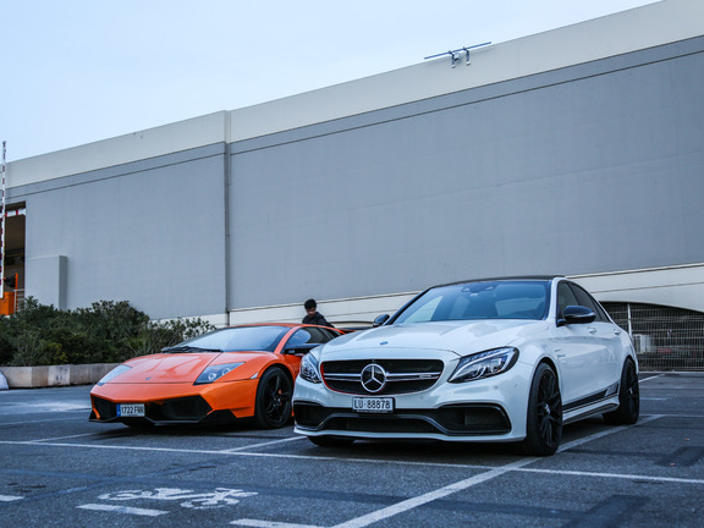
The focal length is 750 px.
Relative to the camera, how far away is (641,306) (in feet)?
61.9

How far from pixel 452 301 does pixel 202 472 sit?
108 inches

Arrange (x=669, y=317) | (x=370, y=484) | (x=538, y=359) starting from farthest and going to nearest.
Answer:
(x=669, y=317) > (x=538, y=359) > (x=370, y=484)

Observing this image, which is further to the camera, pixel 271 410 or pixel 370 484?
pixel 271 410

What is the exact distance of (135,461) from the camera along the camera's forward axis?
571 cm

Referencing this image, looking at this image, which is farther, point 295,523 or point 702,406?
point 702,406

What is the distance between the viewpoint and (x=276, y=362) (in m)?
8.05

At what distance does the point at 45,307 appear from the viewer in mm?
23843

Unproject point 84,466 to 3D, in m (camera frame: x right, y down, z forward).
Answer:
(-1.96, 1.48, 5.49)

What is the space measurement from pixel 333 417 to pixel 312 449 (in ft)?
2.52

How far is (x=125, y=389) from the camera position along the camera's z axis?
758 centimetres

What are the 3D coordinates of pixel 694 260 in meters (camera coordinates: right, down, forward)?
(8.24, -0.07, 18.14)

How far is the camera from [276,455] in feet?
19.3

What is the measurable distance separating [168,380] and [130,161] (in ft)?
77.0

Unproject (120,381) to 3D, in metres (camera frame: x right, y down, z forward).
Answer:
(-2.40, 1.22, 7.77)

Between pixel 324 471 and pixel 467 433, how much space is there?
100 centimetres

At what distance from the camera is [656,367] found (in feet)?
60.6

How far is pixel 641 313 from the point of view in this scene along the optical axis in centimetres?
1884

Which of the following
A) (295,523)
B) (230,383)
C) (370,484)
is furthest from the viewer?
(230,383)

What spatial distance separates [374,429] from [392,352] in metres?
0.57

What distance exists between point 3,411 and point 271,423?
17.7ft

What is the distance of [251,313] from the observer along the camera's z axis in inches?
1006

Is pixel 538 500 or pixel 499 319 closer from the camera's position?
pixel 538 500
